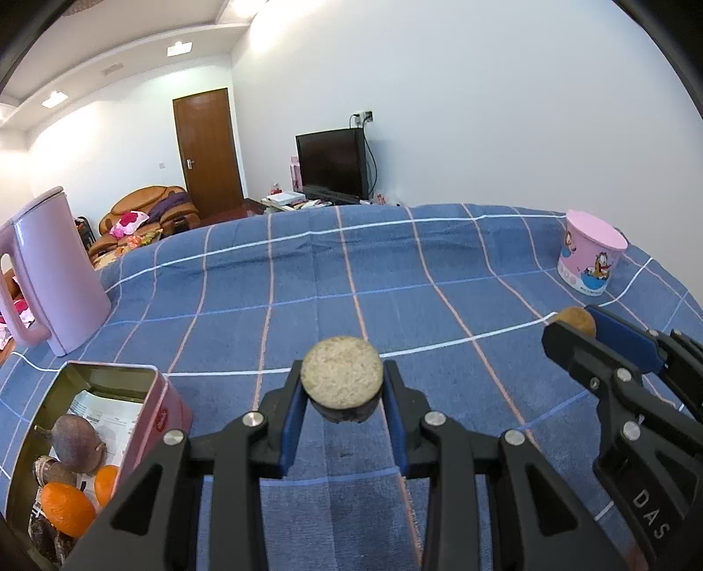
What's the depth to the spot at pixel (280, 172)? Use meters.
roughly 2.59 meters

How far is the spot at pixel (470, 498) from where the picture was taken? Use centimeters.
roughly 4 centimeters

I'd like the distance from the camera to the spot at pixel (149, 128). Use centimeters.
roughly 244 centimeters

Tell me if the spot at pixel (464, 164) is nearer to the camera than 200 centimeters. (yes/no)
yes

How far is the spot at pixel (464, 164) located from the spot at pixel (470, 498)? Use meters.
roughly 1.27 meters

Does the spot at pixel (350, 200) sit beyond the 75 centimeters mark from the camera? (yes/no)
yes

